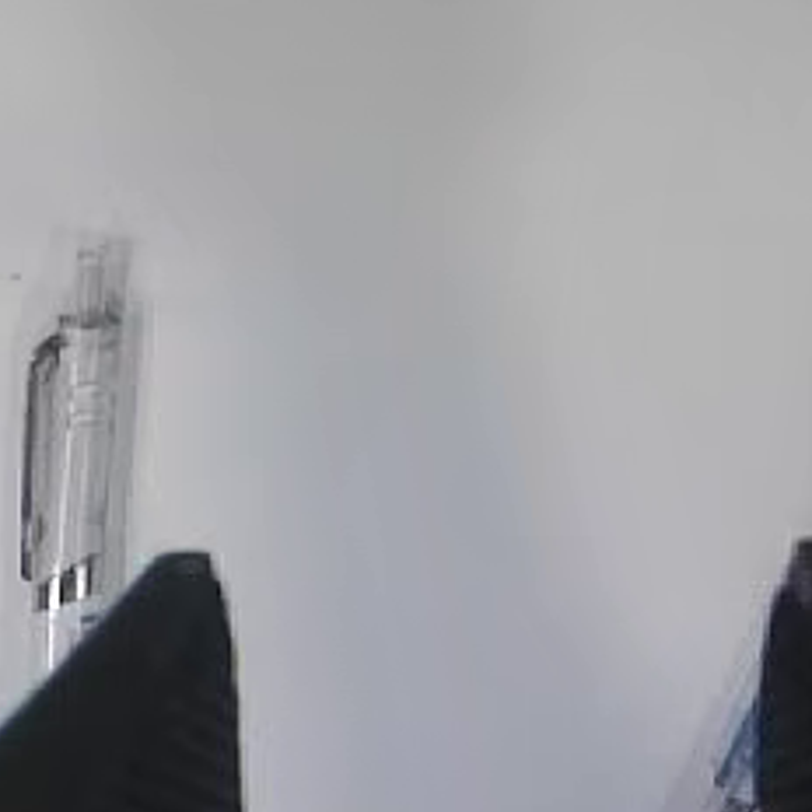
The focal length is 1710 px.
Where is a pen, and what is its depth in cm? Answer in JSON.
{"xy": [71, 404], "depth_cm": 30.2}
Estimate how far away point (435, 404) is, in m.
0.31
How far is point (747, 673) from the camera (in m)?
0.31
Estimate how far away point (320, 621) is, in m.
0.31
